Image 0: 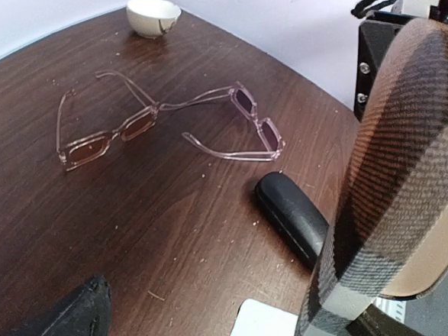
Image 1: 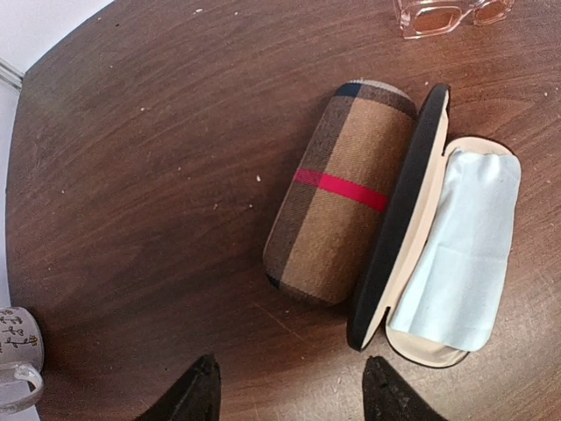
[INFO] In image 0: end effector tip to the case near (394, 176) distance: 3.1in
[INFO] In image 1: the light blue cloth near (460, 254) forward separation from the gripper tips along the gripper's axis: 3.4in
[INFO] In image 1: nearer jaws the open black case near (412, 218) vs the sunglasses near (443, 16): The open black case
